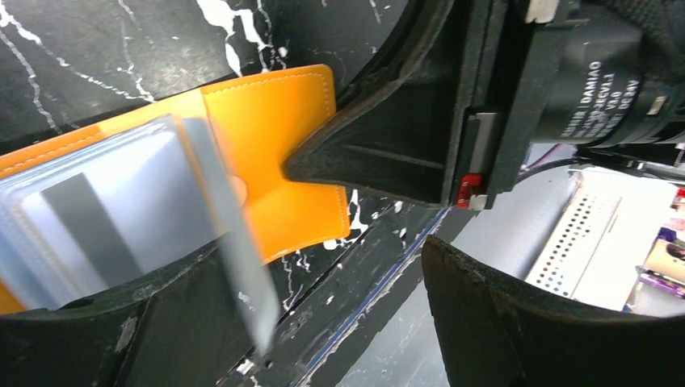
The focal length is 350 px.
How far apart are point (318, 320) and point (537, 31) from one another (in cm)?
23.3

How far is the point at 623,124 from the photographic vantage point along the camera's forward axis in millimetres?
126

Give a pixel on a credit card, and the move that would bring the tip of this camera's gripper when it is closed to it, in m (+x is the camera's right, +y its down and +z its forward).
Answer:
(89,218), offset (-0.081, -0.011, -0.033)

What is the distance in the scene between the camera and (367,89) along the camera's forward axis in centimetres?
14.4

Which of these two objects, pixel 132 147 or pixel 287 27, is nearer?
pixel 132 147

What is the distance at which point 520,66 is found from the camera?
10.7cm

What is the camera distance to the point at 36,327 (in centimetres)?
4.7

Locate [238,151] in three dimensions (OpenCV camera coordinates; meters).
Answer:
(-0.046, -0.022, 0.164)

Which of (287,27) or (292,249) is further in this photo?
(292,249)

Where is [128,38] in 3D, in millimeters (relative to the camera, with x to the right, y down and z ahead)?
(-75, -58, 125)

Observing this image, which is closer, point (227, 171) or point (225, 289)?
point (225, 289)

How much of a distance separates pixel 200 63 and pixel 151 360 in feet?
0.382

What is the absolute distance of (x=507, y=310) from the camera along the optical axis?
0.074 meters

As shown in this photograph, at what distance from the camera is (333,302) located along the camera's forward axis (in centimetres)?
27.3

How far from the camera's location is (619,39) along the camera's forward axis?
11.3 centimetres

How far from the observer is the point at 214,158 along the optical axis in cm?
14.7

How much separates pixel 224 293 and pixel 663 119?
168 millimetres

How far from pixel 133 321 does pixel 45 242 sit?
0.225ft
